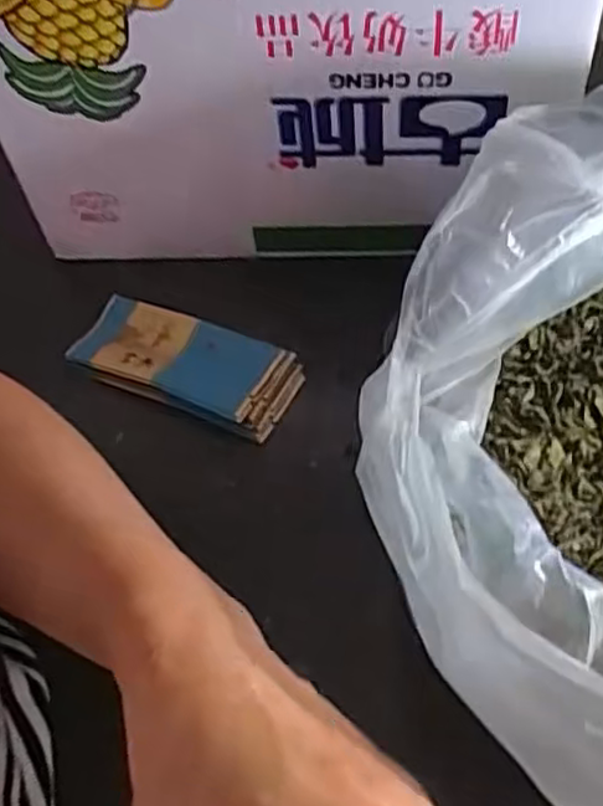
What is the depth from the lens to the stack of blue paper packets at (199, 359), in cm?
49.4
